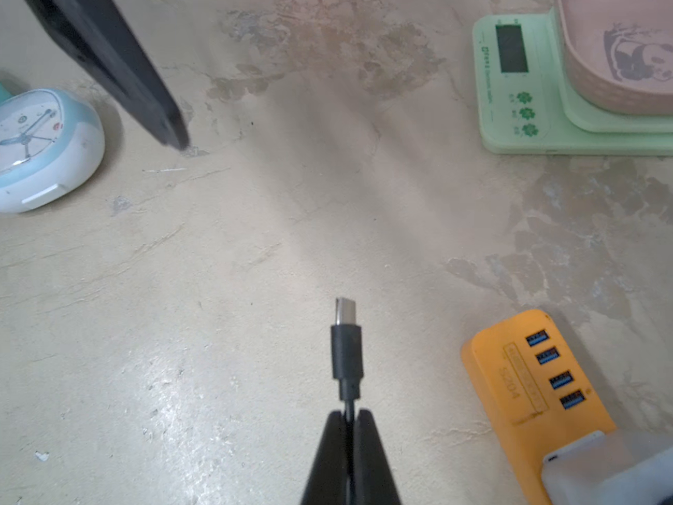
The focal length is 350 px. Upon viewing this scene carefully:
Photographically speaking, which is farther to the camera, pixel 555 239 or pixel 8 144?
pixel 8 144

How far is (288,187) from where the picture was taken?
28.5cm

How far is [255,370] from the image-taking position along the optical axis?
0.779ft

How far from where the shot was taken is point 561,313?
0.22 metres

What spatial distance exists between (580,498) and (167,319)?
253mm

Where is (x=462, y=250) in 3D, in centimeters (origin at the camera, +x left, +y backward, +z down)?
(-9.1, -24.8, -0.2)

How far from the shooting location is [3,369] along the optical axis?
263mm

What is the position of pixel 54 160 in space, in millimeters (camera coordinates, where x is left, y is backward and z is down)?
(223, -286, -69)

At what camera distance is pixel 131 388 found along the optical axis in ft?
0.80

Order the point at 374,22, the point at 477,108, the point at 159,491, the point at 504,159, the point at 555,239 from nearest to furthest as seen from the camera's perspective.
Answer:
the point at 159,491, the point at 555,239, the point at 504,159, the point at 477,108, the point at 374,22

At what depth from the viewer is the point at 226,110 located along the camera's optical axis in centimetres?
32.4

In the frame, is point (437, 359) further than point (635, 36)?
No

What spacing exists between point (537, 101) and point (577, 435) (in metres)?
0.21

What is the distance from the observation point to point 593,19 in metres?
0.26

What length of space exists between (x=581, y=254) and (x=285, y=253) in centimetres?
21.1

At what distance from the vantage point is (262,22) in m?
0.36

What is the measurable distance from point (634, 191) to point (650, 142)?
0.03m

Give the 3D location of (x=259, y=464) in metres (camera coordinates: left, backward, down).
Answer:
(0.046, -0.218, 0.118)

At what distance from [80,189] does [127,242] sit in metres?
0.07

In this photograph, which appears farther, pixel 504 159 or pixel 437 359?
pixel 504 159

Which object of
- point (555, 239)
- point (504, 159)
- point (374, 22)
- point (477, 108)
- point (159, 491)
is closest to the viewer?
point (159, 491)

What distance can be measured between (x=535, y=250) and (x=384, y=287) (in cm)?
11.0

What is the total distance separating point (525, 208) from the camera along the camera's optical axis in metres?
0.25
